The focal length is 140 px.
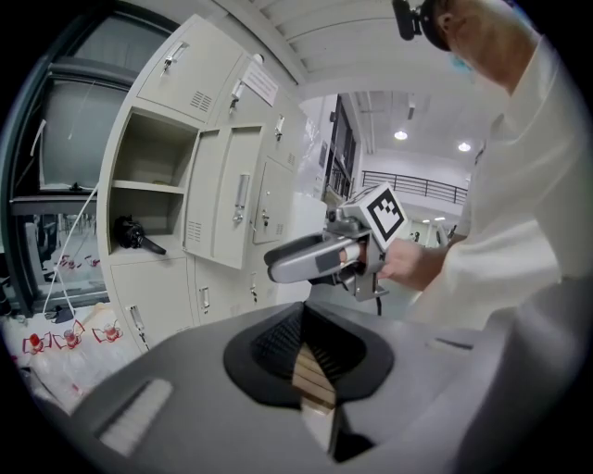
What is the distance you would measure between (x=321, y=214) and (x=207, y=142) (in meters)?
1.075

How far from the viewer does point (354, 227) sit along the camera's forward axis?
0.164 m

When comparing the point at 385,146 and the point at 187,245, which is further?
the point at 385,146

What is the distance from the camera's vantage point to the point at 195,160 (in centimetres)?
37.6

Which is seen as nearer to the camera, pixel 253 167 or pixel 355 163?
pixel 253 167

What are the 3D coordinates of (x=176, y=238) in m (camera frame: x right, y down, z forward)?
(-0.535, 0.010, 0.504)

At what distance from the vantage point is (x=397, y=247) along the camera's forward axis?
0.187m

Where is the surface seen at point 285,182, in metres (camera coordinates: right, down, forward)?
(-0.073, -0.325, 0.816)

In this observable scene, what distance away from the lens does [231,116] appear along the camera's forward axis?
41.8 centimetres

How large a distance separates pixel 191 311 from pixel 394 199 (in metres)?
0.734

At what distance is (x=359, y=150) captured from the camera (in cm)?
500.5

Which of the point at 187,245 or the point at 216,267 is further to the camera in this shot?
the point at 216,267

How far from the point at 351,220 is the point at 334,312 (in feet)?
0.384

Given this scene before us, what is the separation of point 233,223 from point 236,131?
0.922 feet

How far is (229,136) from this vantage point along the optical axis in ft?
1.115

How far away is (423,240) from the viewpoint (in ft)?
15.424

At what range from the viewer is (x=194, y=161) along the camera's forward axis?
1.213 feet
